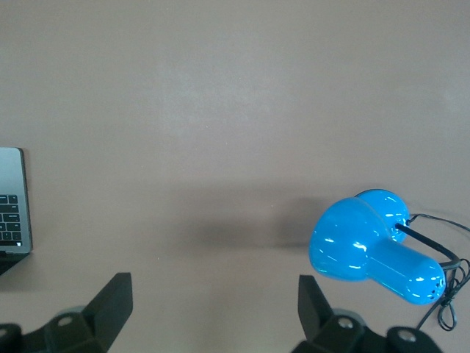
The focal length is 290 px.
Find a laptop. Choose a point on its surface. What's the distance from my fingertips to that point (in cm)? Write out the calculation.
Where the fingertips would meet: pixel (218, 281), depth ≈ 16.4 cm
Laptop: pixel (15, 228), depth ≈ 55.6 cm
Ahead = object depth - fingertip depth = 55.6 - 16.4 = 39.2 cm
Right of the fingertips ≈ -42.6 cm
Down from the fingertips ≈ 4.0 cm
Total distance = sqrt(ahead^2 + right^2 + down^2) = sqrt(39.2^2 + (-42.6)^2 + 4.0^2) = 58.0 cm
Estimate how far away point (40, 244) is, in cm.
57.2
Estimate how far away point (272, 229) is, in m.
0.582
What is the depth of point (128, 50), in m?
0.523
